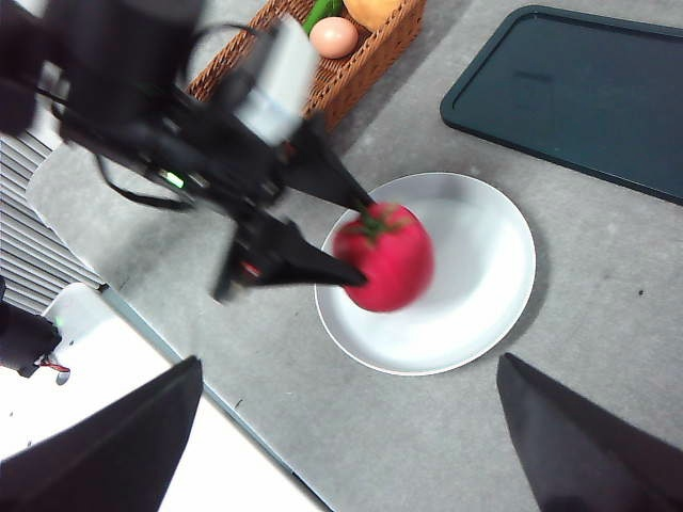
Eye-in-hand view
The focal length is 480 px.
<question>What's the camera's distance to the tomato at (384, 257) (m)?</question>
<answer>0.316</answer>
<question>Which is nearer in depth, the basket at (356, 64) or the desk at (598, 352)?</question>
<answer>desk</answer>
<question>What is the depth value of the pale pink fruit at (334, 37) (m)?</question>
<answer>0.540</answer>
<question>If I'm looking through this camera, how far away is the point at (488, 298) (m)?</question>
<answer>0.379</answer>
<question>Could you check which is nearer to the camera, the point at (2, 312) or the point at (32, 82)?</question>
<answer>point at (32, 82)</answer>
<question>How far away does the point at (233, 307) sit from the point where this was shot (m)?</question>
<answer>0.476</answer>
